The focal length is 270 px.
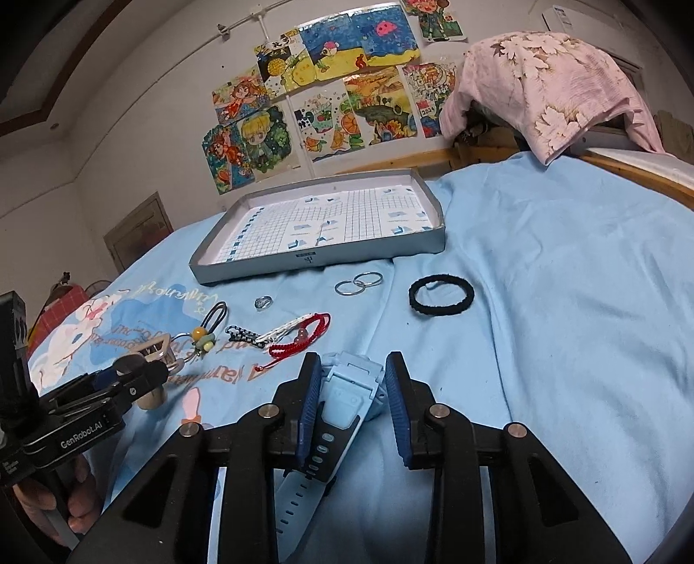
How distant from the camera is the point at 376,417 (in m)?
0.128

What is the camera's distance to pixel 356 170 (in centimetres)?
113.5

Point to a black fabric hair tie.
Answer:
[442, 294]

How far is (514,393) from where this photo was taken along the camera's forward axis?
0.373ft

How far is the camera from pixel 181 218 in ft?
4.489

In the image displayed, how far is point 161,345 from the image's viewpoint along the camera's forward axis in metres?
0.177

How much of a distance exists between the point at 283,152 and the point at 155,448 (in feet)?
4.210

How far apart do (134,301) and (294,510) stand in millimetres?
389

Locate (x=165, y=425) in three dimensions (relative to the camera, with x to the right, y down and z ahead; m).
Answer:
(-0.136, 0.098, 0.145)

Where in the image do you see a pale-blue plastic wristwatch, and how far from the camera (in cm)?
(347, 395), 10.2 cm

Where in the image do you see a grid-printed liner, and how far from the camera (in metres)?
[320, 225], 0.395 metres

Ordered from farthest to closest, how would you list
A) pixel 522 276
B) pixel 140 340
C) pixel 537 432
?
pixel 140 340 > pixel 522 276 > pixel 537 432

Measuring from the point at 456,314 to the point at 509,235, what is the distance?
0.108 meters

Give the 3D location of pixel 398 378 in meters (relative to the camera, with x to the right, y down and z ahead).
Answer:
(0.018, 0.031, 0.094)

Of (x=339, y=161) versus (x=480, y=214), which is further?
(x=339, y=161)

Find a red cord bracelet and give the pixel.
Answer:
(303,334)

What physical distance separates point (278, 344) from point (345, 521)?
137mm

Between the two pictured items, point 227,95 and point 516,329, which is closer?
point 516,329

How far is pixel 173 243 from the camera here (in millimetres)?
476

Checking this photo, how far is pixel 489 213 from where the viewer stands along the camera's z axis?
0.281 meters

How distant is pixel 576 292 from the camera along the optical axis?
0.119 meters
